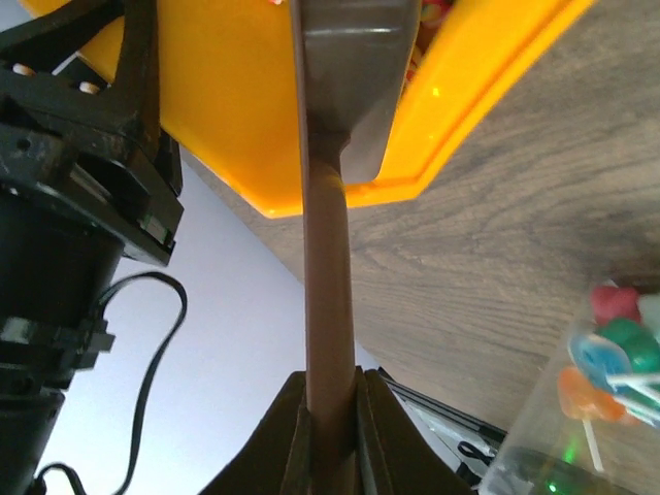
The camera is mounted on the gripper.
Pixel column 612, row 190 is at a depth of 14 cm.
The z-distance from the camera to pixel column 635, row 66 is 11 cm.
From the camera's viewpoint, the closer of pixel column 184, row 477 and pixel column 340, row 451 is pixel column 340, row 451.
Comparing pixel column 160, row 215 with pixel column 463, row 344, the nearer to the camera is pixel column 160, row 215.
